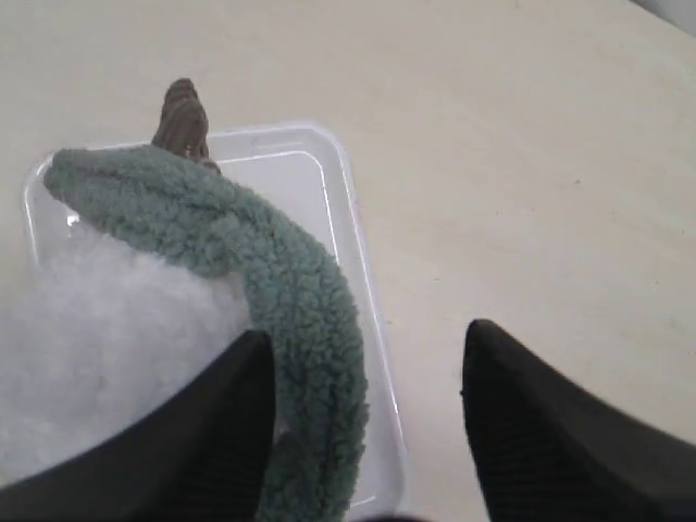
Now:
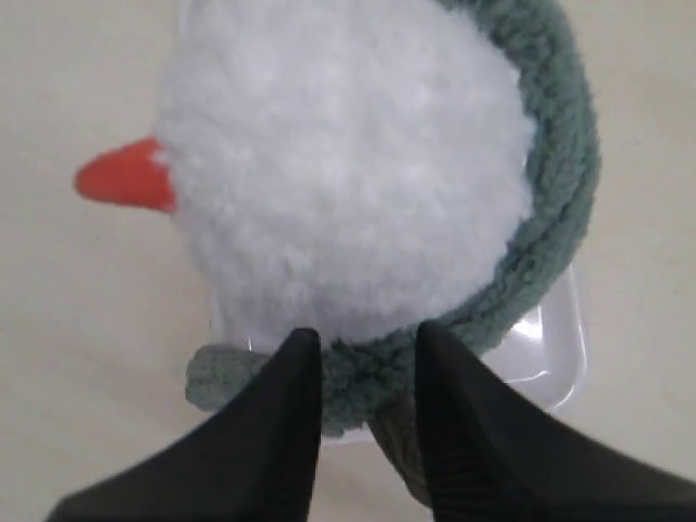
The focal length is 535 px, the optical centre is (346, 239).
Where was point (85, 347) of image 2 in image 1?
out of view
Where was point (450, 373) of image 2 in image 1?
on the gripper
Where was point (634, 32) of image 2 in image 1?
[420, 189]
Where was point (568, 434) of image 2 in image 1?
on the gripper
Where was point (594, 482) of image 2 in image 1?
on the gripper
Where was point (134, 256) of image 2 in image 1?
out of view
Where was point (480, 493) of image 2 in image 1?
on the gripper
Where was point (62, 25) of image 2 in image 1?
out of view
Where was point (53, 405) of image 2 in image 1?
out of view
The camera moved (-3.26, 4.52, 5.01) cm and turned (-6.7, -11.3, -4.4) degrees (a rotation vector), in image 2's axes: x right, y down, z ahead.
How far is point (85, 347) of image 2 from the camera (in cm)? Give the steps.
Same point in image 1: out of view, so can't triangulate
Depth by eye ≈ 28.7 cm
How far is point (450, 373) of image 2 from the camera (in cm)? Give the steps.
Same point in image 1: it moves with the camera, so can't triangulate
Depth by eye ≈ 9.1 cm
